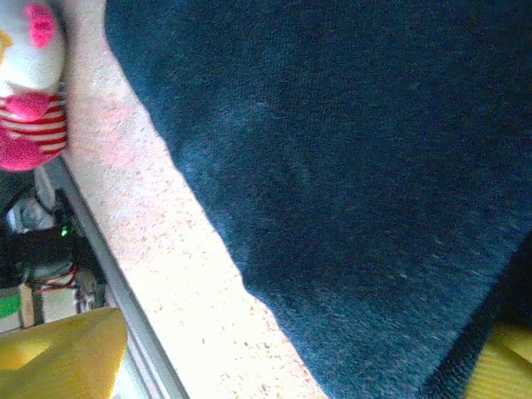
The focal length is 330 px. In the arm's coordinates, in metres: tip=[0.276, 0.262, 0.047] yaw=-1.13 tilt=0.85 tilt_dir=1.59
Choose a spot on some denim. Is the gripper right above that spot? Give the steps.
Denim: pixel (303, 83)
Where the gripper would land: (289, 315)
Error right in the image ≈ 0.001 m
Error up in the image ≈ 0.068 m
Image right, in the arm's axes = (cos(yaw), sin(yaw)) = (cos(-1.13), sin(-1.13)) = (0.427, -0.904)
Image up, in the arm's axes = (-sin(yaw), cos(yaw)) = (0.904, 0.427)
Move = error right · image right + error up · image up = 0.001 · (0.427, -0.904) + 0.068 · (0.904, 0.427) = (0.062, 0.028) m
Target = tip + move = (0.276, 0.262) + (0.062, 0.028) = (0.338, 0.290) m
Distance to move = √(0.062² + 0.028²) = 0.068 m
Lined up (within 0.02 m)? 0.068 ≥ 0.02, so no
